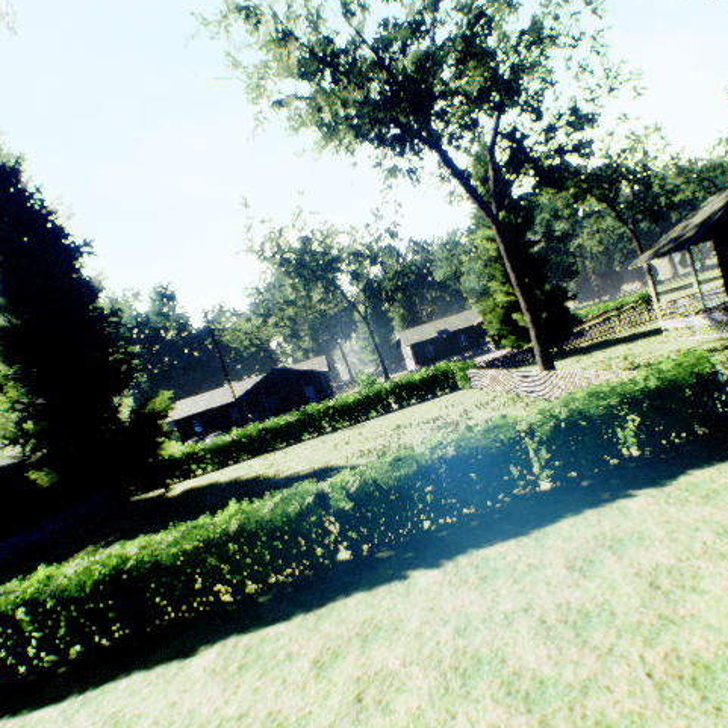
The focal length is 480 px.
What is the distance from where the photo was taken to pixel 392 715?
5.24m

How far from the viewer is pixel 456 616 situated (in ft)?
22.0

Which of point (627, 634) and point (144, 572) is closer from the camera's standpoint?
point (627, 634)

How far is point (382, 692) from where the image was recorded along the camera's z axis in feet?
18.6

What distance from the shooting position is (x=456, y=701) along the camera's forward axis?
5.10 meters

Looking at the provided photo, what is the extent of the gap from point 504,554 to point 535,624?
2.12m

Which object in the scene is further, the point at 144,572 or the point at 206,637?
the point at 144,572

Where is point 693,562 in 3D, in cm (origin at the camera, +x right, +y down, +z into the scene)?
(444, 268, 602)

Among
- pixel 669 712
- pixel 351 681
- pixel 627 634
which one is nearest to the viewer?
pixel 669 712

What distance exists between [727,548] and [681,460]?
371cm

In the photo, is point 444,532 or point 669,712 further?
point 444,532

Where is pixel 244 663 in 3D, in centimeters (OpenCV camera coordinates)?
(-184, 471, 745)

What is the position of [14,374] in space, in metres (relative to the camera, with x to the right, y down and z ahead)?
(-17.55, 0.69, 26.00)

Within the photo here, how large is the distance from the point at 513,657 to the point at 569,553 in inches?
96.8

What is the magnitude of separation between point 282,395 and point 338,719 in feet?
197

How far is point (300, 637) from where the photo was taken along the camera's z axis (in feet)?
25.1

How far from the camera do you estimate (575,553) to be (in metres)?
7.28

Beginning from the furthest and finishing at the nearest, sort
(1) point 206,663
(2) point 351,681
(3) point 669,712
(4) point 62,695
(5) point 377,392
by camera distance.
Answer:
(5) point 377,392, (4) point 62,695, (1) point 206,663, (2) point 351,681, (3) point 669,712

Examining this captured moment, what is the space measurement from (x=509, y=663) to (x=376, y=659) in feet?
6.24

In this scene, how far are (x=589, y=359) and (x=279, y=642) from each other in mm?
25778

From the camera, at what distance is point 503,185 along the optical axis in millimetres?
23270

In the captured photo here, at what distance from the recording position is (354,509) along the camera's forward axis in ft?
31.7

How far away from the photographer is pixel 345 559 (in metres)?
10.3
